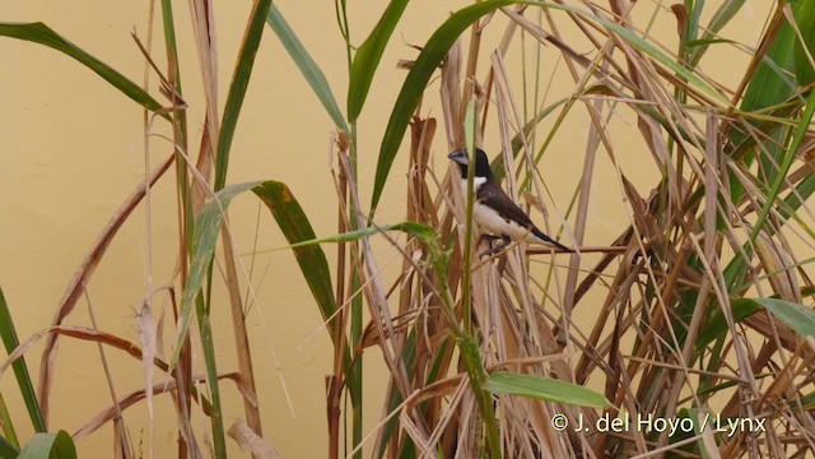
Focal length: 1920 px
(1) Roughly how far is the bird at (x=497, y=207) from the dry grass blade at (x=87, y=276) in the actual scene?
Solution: approximately 0.35 m
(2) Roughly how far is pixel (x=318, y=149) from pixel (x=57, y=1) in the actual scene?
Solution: approximately 0.24 m
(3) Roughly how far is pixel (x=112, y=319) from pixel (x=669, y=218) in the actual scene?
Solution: approximately 0.52 m
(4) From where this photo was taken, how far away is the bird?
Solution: approximately 1.42 m
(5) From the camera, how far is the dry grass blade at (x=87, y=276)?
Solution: approximately 1.20 m
